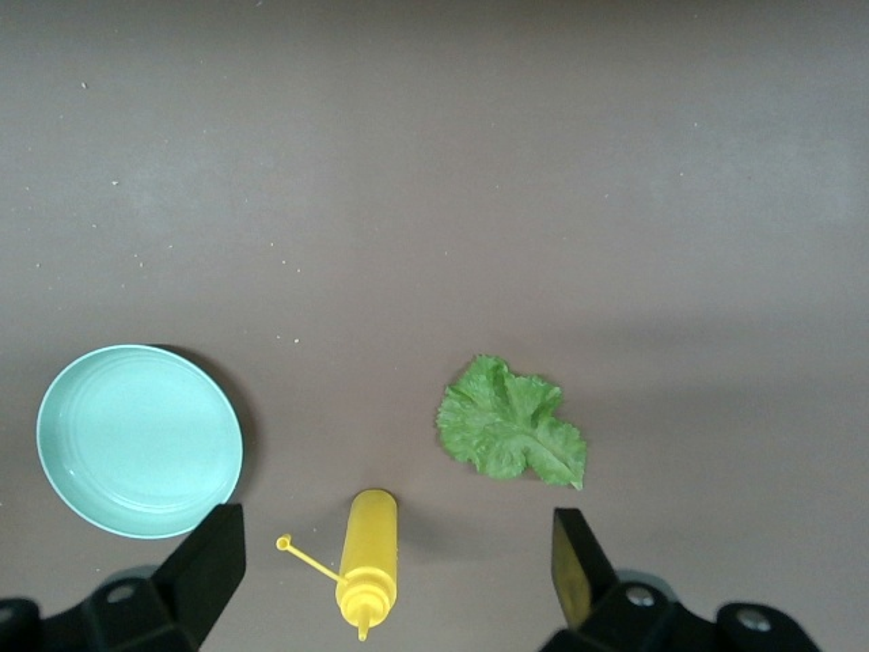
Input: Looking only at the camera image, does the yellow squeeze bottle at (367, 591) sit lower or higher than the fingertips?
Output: The yellow squeeze bottle at (367, 591) is lower in the camera image.
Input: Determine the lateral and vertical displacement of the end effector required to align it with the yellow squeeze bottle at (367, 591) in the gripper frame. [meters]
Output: Move the gripper 0.041 m to the left and 0.168 m down.
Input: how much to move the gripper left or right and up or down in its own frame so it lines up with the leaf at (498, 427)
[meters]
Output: To line the gripper up with the leaf at (498, 427) in its own frame, it should move 0.075 m to the right and 0.080 m down.
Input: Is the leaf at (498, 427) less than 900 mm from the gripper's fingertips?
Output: Yep.
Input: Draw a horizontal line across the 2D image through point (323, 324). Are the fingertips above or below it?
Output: The fingertips appear below point (323, 324) in the 2D image.
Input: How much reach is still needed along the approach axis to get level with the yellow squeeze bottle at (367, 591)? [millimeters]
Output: 219 mm ahead.
